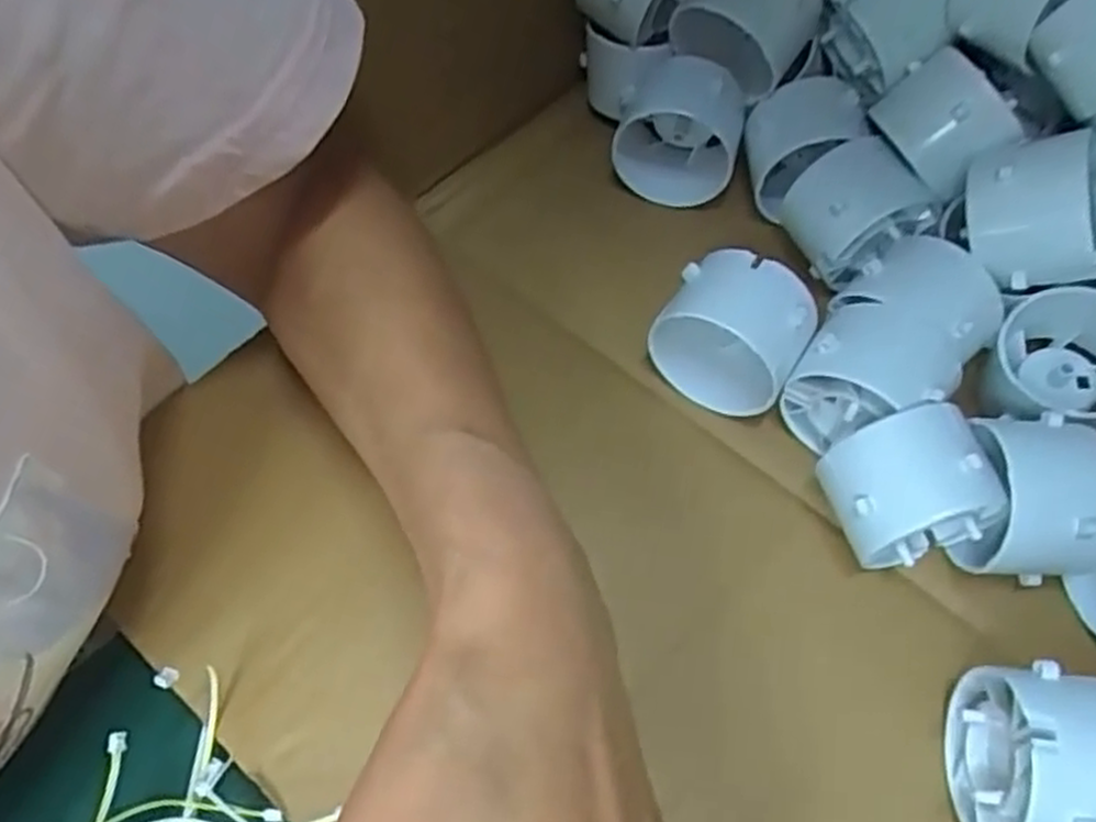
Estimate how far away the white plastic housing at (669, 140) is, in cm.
35.1
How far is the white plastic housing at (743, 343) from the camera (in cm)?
30.0
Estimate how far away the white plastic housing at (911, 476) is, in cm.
27.3
